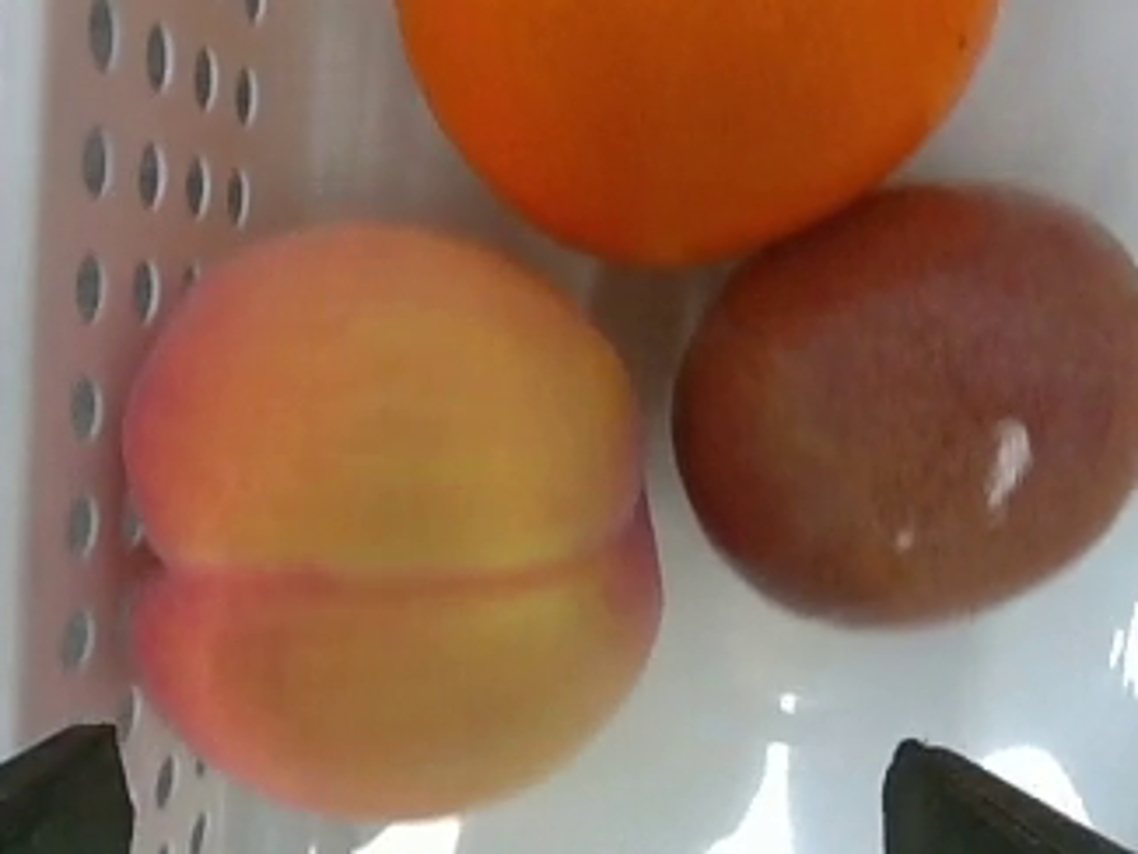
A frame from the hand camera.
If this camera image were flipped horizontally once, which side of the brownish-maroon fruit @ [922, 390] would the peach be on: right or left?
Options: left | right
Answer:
right
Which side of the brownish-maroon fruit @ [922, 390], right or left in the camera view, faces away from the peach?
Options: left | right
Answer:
right
